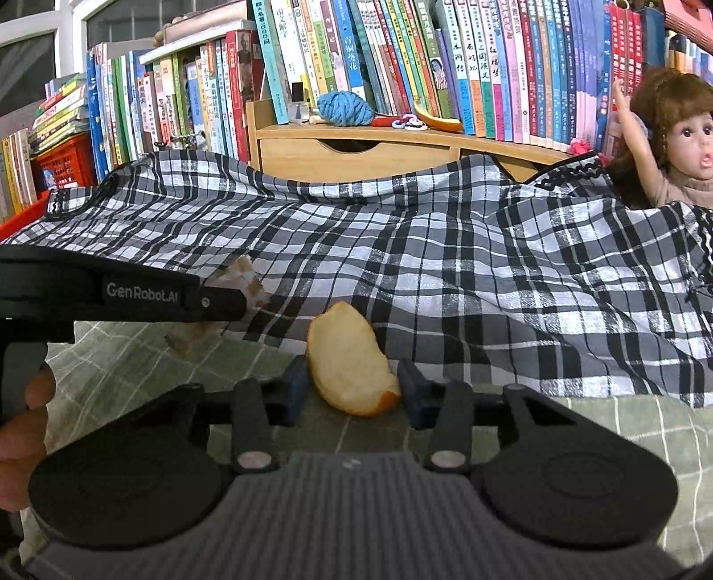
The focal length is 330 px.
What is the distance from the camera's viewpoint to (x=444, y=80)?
34.7 centimetres

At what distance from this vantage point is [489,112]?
312 mm

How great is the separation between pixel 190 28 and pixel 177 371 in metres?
0.485

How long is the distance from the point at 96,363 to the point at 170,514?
0.637 feet

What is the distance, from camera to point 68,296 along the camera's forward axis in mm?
66

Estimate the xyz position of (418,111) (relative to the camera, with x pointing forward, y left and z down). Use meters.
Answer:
(0.347, -0.078, -0.201)

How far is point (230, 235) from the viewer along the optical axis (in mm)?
317

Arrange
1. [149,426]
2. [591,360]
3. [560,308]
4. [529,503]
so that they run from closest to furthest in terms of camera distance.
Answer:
[529,503] < [149,426] < [591,360] < [560,308]

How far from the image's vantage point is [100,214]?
1.308ft

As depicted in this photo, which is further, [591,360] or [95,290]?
[591,360]

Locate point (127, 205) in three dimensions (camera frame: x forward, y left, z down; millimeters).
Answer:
(429, 354, -125)

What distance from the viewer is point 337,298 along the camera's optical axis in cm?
22.6

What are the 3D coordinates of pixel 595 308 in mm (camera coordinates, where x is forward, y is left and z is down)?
(193, -176, 18)

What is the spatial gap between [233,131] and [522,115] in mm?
371

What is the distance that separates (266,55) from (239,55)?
4.1 centimetres

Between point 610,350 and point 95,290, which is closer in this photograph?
point 95,290

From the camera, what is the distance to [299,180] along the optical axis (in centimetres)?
38.3

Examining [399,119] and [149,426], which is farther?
[399,119]

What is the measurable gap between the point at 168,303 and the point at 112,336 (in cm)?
14.1

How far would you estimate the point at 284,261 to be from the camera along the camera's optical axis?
272mm

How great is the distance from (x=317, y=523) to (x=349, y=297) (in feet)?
0.611

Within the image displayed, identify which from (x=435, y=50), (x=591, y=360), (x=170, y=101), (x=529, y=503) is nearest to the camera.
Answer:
(x=529, y=503)

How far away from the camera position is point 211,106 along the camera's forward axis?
405 mm
